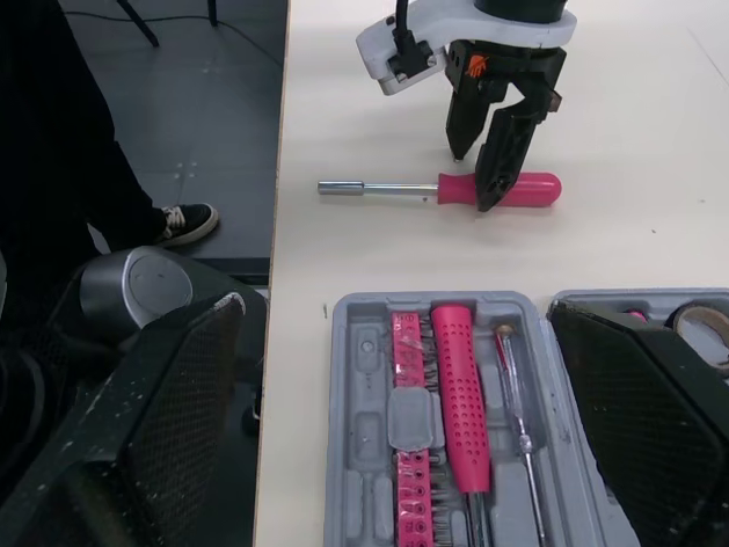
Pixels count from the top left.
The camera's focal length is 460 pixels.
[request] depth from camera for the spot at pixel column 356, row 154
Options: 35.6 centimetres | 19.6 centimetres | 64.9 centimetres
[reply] 35.6 centimetres
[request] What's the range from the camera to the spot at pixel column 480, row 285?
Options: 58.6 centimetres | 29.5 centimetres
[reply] 29.5 centimetres
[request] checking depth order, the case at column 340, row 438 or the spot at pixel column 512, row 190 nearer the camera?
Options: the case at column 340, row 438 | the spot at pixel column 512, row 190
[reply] the case at column 340, row 438
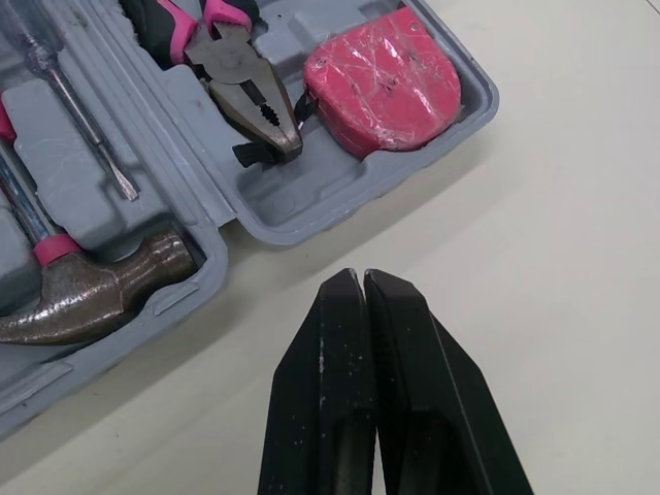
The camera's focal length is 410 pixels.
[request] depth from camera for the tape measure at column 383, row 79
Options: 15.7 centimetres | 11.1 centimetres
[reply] 15.7 centimetres
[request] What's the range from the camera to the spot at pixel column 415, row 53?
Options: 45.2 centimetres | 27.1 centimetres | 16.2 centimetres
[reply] 16.2 centimetres
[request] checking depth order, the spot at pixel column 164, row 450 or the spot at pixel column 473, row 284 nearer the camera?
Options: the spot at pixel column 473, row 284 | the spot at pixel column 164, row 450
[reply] the spot at pixel column 164, row 450
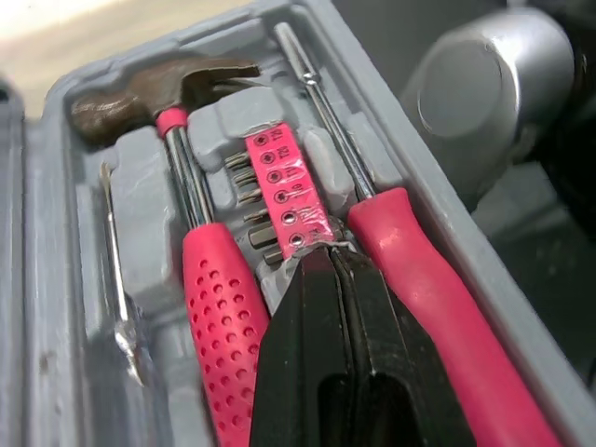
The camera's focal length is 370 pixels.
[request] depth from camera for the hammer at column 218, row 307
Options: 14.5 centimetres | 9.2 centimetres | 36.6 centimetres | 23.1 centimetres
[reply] 9.2 centimetres
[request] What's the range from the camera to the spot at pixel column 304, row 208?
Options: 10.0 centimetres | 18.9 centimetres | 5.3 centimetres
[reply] 10.0 centimetres
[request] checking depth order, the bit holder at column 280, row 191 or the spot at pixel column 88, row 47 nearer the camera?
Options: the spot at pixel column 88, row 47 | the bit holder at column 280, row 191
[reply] the bit holder at column 280, row 191
